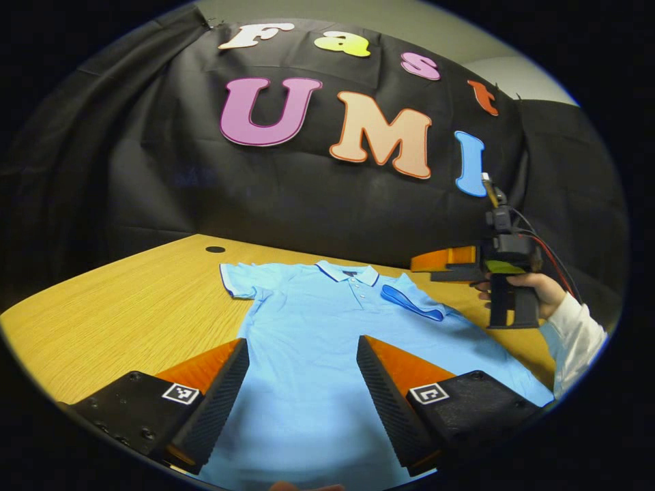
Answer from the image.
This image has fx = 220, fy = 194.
1. Work out which of the light blue polo shirt at (312, 341) and the wall at (183, 196) is closer to the camera.
The light blue polo shirt
2. how far is the wooden table at (128, 313) from the light blue polo shirt at (312, 341) in real life
Measure in centimeters.
24.1 cm
3. What is the true 3D distance from the spot at (470, 147) to the wall at (183, 196)? Measure in centimeters.
101.0 cm
4. Camera-to-wooden table at (128, 313) range? Measure in centimeters.
17.3 cm
5. quick check: the spot at (304, 234) or the spot at (177, 341) closer to cam?
The spot at (177, 341)
